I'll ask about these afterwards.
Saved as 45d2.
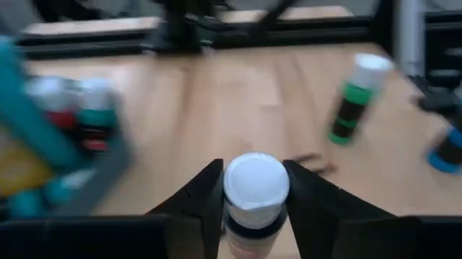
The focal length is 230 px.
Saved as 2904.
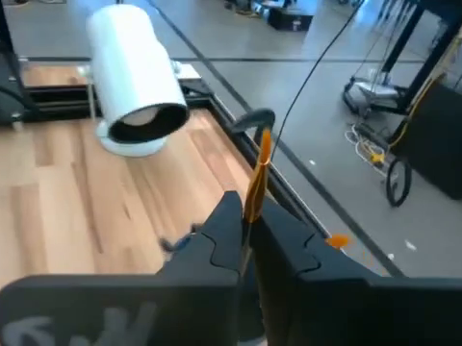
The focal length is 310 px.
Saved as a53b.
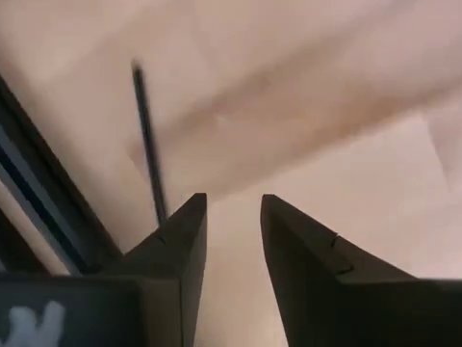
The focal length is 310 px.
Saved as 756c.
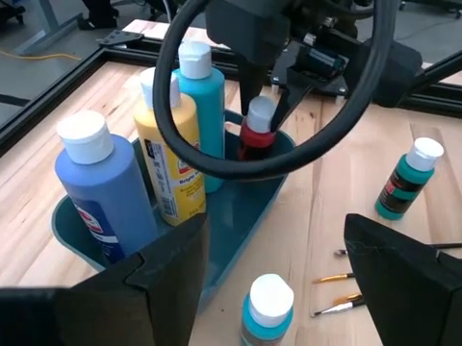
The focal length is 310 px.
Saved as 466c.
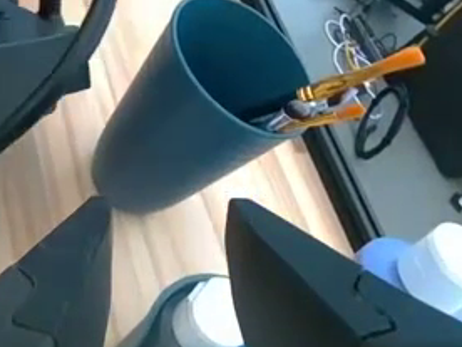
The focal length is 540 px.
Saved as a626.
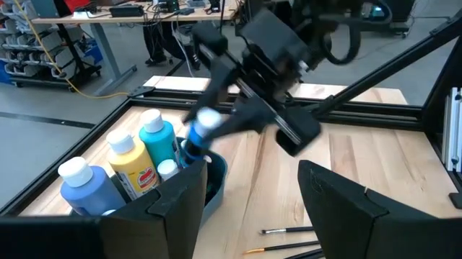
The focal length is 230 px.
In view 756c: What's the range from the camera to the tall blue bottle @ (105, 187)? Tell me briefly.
I'd say 20.1 centimeters.

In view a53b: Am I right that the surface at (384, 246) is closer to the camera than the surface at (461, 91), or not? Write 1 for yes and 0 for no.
0

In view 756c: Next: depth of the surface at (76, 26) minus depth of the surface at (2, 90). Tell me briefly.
The gap is 59.9 centimeters.

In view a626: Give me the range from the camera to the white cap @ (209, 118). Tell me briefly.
Somewhere near 24.6 centimeters.

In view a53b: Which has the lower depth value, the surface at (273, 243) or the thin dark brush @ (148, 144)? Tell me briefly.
I'd say the surface at (273, 243).

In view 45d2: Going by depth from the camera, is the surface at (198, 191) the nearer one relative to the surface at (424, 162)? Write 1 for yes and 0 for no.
1

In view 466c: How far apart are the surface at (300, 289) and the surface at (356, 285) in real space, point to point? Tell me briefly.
Around 0.7 centimeters.

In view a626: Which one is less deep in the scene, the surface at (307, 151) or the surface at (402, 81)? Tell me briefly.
The surface at (307, 151) is the nearer one.

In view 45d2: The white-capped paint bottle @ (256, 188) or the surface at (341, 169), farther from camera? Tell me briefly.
The surface at (341, 169), I'd say.

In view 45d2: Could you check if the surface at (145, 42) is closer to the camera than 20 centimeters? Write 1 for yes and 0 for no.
0

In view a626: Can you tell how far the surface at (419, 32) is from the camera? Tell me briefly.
About 331.0 centimeters.

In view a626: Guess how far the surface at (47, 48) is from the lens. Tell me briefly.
Roughly 225.1 centimeters from the viewpoint.

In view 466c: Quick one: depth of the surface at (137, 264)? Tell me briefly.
Approximately 32.2 centimeters.

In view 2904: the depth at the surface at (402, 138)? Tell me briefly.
Maybe 223.8 centimeters.

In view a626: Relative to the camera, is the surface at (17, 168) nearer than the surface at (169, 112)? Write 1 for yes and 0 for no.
0

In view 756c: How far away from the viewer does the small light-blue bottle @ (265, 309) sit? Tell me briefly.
Looks like 18.5 centimeters.

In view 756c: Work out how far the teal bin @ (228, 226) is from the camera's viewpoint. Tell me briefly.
Somewhere near 33.7 centimeters.

